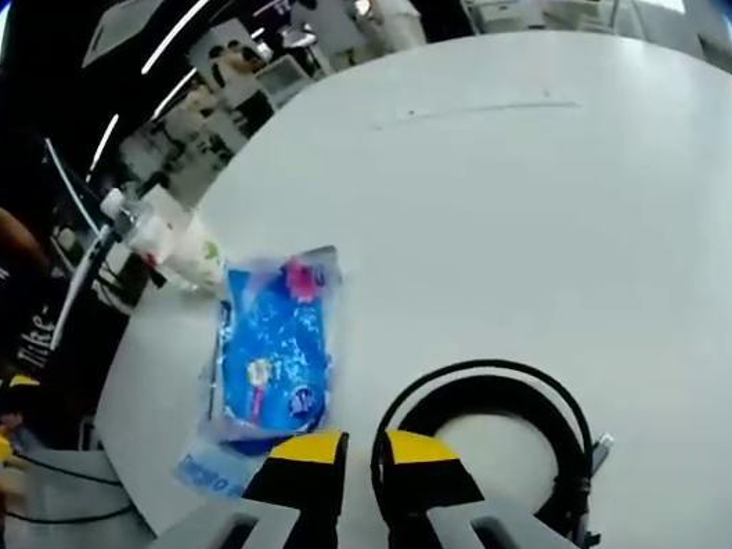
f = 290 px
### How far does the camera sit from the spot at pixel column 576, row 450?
about 0.091 m

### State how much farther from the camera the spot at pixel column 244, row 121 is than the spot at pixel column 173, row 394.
about 2.811 m

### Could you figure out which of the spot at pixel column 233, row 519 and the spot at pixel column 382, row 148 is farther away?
the spot at pixel column 382, row 148

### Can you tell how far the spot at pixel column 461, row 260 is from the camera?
about 0.201 m

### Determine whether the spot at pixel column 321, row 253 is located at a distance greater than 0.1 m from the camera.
yep

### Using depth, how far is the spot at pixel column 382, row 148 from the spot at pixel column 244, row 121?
about 3.577 m

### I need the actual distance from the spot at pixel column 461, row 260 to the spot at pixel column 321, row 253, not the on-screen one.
about 0.107 m

